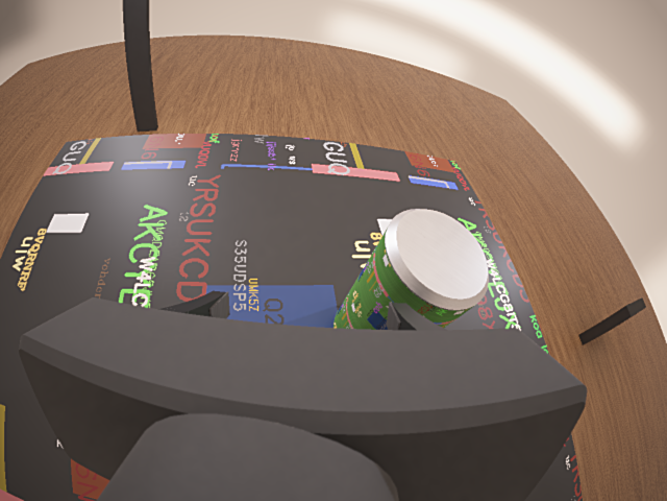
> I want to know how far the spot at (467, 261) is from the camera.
0.15 m
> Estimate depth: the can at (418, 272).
0.13 m
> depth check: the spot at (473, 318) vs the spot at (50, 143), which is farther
The spot at (50, 143)
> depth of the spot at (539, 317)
1.51 m
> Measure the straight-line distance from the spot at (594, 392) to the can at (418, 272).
2.26 m
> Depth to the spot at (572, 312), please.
1.62 m
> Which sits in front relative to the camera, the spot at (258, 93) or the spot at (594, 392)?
The spot at (594, 392)
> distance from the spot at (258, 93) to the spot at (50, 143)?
1.83 m
